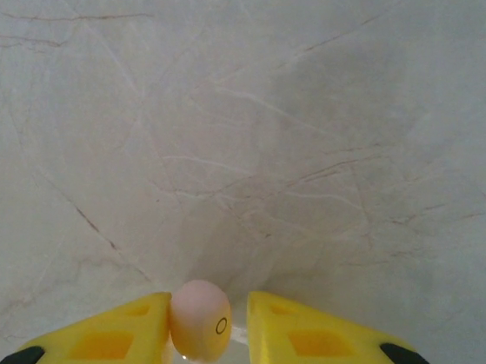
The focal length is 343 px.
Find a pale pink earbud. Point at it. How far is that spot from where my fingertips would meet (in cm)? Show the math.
Where the fingertips would meet: at (209, 309), depth: about 9.3 cm
Pale pink earbud: at (199, 320), depth: about 8.3 cm
Forward = object depth - fingertip depth = 8.3 - 9.3 = -1.0 cm
Right of the fingertips: about -0.3 cm
Down from the fingertips: about -0.1 cm
Distance = sqrt(forward^2 + right^2 + down^2) = sqrt((-1.0)^2 + (-0.3)^2 + (-0.1)^2) = 1.0 cm
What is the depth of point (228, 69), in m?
0.08
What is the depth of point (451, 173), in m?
0.07
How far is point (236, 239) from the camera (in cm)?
9.1
